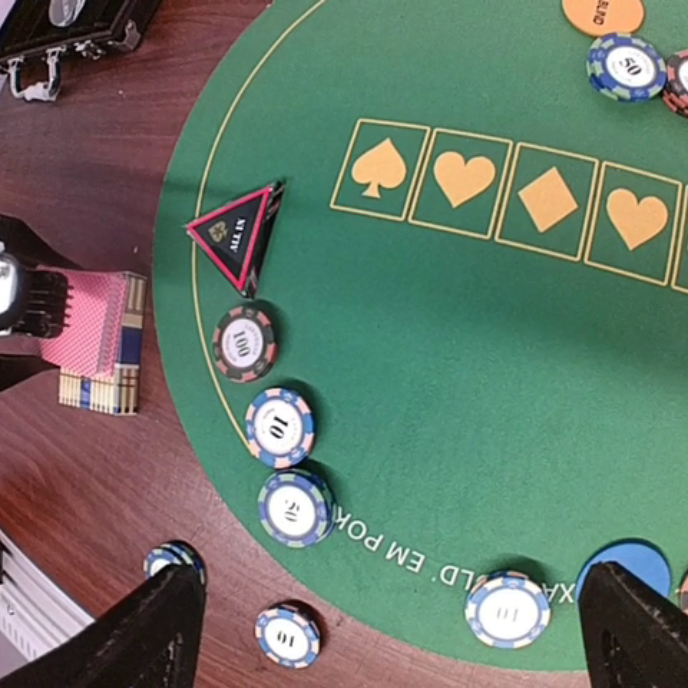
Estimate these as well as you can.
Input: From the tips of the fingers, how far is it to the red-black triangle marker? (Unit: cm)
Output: 22.2 cm.
